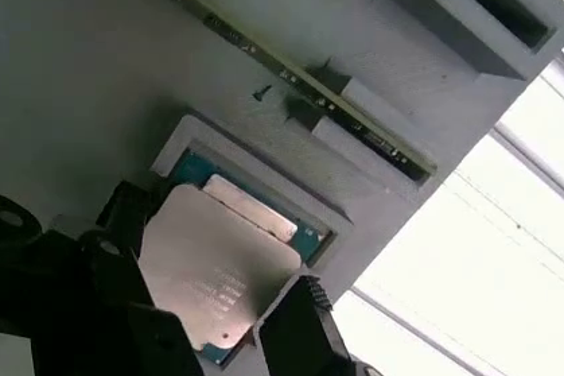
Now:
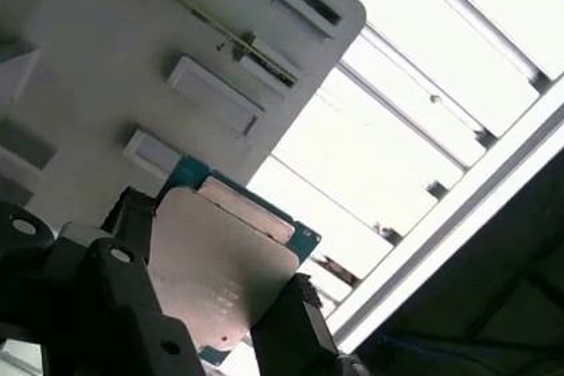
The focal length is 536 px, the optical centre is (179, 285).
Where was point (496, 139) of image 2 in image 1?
out of view
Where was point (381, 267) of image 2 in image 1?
out of view
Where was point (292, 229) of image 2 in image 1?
moved
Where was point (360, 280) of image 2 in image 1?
out of view
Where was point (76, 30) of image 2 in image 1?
out of view
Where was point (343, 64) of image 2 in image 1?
[503, 123]
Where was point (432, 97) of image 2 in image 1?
out of view
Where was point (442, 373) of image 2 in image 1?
out of view
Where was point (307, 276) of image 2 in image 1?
moved
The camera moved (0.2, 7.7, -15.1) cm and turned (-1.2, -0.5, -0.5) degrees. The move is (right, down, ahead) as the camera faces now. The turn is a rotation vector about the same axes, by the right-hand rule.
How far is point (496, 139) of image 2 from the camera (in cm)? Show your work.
Same point in image 1: out of view, so can't triangulate
Depth ≈ 32.4 cm
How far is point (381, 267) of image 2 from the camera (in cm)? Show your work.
Same point in image 1: out of view, so can't triangulate
Depth ≈ 36.4 cm
